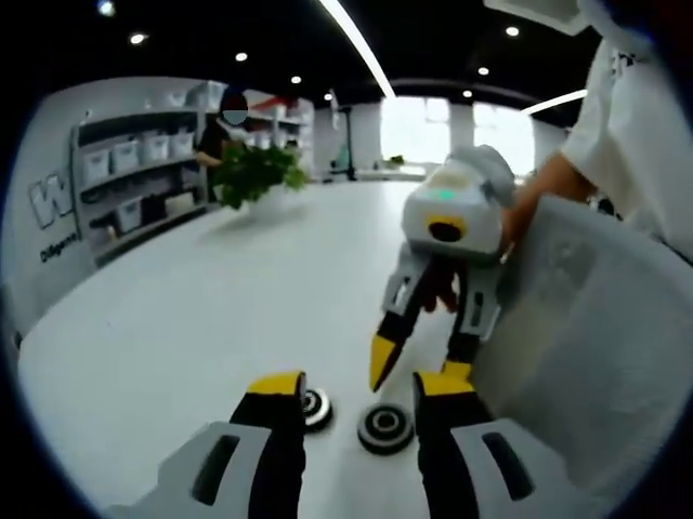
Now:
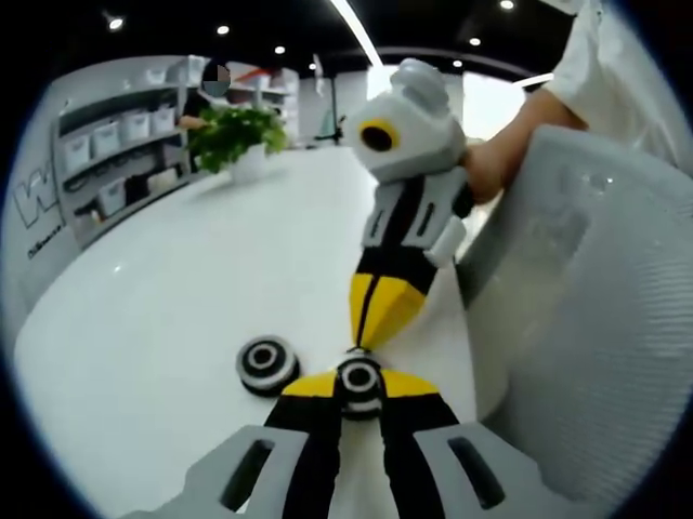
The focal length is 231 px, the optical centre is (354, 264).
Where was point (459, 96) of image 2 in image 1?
[470, 128]
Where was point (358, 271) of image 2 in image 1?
[380, 334]
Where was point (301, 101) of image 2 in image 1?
[316, 131]
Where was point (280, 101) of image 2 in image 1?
[296, 131]
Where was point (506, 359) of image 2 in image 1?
[497, 403]
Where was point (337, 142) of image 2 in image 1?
[352, 177]
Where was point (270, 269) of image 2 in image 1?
[299, 321]
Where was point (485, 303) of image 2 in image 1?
[485, 356]
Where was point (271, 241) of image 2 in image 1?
[297, 292]
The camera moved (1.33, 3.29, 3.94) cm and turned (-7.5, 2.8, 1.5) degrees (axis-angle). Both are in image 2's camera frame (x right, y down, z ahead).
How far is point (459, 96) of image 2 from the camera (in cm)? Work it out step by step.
Same point in image 1: (470, 128)
Lens distortion: too large to triangulate
Depth by eye ≈ 348.1 cm
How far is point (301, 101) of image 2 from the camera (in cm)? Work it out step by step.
Same point in image 1: (316, 131)
Lens distortion: too large to triangulate
Depth by eye ≈ 393.4 cm
